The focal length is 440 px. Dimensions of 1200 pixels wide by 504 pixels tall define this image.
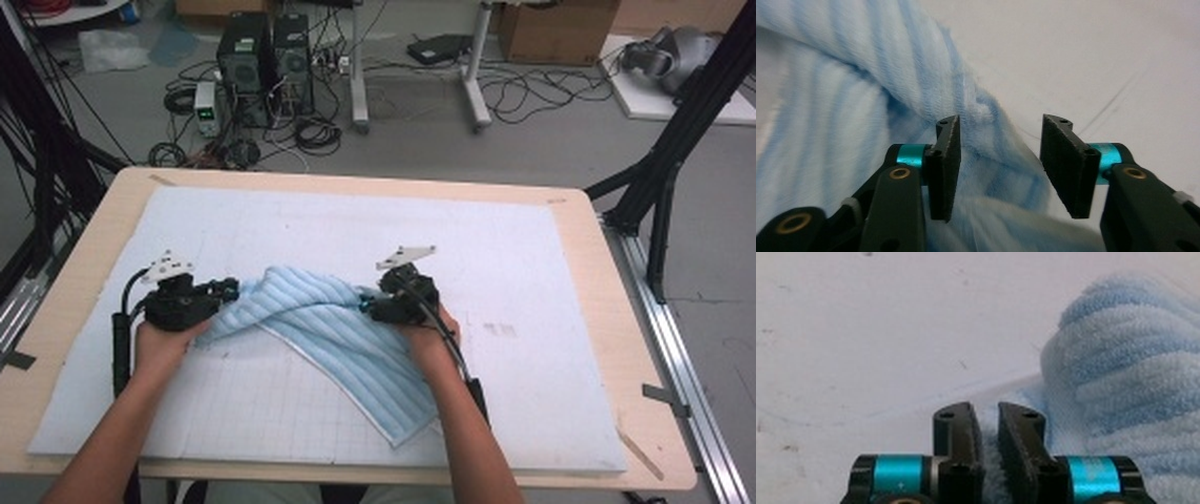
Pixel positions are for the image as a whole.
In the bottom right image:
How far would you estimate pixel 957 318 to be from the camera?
0.225m

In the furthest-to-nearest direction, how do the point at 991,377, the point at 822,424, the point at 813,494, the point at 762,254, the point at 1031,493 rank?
the point at 762,254 → the point at 991,377 → the point at 822,424 → the point at 813,494 → the point at 1031,493

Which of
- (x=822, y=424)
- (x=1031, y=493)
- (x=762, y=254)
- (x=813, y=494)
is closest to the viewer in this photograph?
(x=1031, y=493)

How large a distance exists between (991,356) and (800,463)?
101mm

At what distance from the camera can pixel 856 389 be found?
173mm

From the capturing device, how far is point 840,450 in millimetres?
149

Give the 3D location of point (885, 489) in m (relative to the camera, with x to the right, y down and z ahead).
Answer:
(-0.018, 0.021, 0.080)

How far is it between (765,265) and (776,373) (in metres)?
0.083

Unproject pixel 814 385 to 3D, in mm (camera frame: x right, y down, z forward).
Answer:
(-65, 3, 169)

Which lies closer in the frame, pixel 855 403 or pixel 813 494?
pixel 813 494

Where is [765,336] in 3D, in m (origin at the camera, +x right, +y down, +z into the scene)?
(-0.092, -0.018, 0.183)

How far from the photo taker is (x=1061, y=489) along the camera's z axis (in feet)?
0.259

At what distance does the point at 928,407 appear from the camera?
0.574 ft

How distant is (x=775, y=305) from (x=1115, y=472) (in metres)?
0.176

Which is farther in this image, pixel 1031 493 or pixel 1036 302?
pixel 1036 302

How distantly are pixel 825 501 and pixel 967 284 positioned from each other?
6.11 inches

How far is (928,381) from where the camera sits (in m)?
0.186

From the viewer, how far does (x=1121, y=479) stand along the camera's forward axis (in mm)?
83

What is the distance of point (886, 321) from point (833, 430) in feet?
0.242

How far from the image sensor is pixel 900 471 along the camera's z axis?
0.081 m

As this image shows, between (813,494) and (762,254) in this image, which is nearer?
(813,494)

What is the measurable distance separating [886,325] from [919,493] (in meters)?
0.141

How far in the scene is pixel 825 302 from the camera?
210mm
